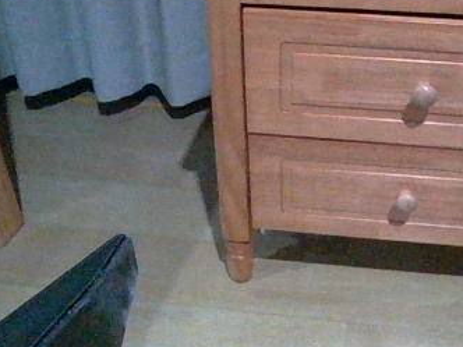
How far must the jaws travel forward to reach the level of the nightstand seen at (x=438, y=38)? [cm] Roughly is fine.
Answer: 42 cm.
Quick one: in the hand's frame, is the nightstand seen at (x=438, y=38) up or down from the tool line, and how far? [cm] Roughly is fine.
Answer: Down: 10 cm.
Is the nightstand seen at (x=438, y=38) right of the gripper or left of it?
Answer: Right.
